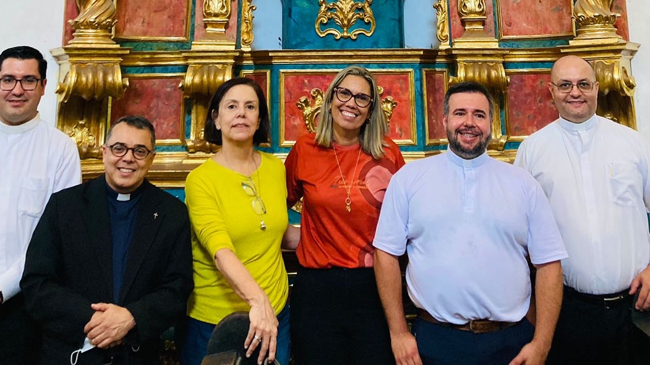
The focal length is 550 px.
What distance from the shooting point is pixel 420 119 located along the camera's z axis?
3.10 m

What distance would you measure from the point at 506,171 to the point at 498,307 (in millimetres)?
428

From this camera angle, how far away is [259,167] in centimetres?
187

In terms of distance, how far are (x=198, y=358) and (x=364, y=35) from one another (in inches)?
85.7

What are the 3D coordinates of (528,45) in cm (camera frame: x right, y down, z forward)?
(117, -79, 319)

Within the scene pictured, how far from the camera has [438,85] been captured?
319cm

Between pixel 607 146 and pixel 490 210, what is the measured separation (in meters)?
0.62

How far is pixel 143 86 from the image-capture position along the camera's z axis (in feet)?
10.2

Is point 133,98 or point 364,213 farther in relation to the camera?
point 133,98

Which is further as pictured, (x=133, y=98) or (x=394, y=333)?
(x=133, y=98)

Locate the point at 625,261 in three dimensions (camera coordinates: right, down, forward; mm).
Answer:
(1004, 263, 1849)

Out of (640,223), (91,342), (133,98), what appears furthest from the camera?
(133,98)

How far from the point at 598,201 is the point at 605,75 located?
4.42ft

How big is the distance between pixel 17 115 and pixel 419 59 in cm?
207

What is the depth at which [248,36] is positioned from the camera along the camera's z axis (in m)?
3.14

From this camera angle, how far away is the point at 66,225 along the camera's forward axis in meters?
1.66

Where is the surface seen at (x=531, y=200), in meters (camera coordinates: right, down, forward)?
(0.64, 0.06, 1.71)

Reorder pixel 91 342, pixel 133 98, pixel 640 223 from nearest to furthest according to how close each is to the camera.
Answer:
pixel 91 342
pixel 640 223
pixel 133 98

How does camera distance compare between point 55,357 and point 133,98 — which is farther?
point 133,98

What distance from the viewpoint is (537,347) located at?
161 centimetres

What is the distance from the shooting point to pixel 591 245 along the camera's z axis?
1.85m

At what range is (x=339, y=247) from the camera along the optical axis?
1781mm

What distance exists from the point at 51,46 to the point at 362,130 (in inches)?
84.1
